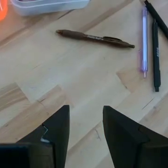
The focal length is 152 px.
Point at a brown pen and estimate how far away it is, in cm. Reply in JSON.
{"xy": [94, 38], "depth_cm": 26.5}
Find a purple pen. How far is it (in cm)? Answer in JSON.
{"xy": [144, 42], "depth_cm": 28.7}
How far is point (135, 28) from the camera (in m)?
0.292
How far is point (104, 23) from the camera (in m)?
0.277
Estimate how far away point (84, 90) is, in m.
0.246
